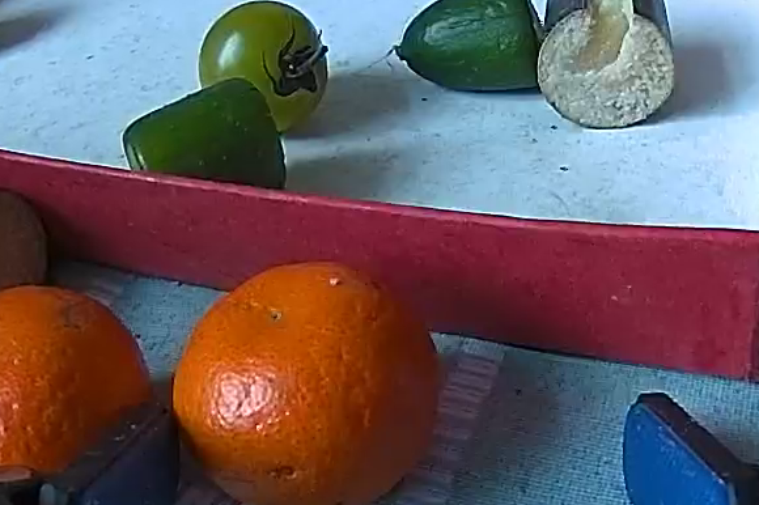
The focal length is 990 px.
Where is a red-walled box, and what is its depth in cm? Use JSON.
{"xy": [511, 223], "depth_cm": 16.7}
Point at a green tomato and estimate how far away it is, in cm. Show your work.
Position in the image: (263, 46)
Endpoints: (212, 26), (324, 91)
Apparent size = sqrt((324 - 212)^2 + (91 - 26)^2) = 129 px
Actual size: about 3.4 cm
Depth = focal length * actual size / apparent size = 990 * 3.4 / 129 = 26.1 cm
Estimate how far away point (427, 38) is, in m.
0.26
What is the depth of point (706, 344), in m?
0.17
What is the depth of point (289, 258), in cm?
19.1
